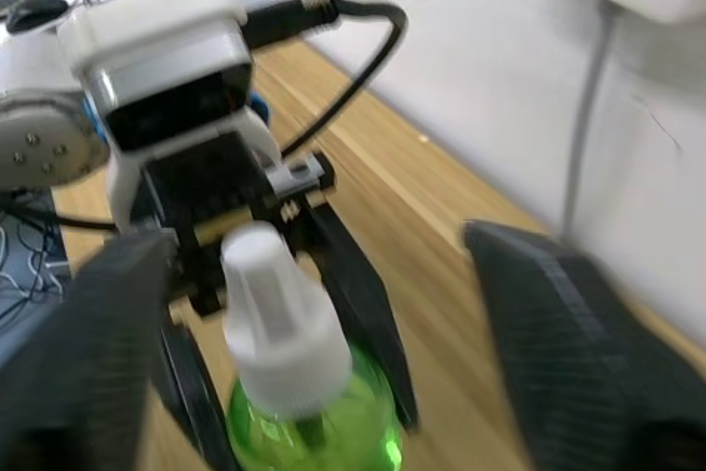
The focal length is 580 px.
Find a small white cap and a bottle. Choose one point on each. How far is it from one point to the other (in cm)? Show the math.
Small white cap: at (287, 344), depth: about 12.9 cm
Bottle: at (314, 430), depth: about 13.8 cm
Difference across the image: about 2.4 cm
Depth difference = 13.8 - 12.9 = 0.9 cm
Total distance = sqrt(difference across the image^2 + depth difference^2) = sqrt(2.4^2 + 0.9^2) = 2.6 cm
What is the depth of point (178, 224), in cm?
17.9
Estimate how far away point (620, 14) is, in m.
0.25
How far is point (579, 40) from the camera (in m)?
0.28
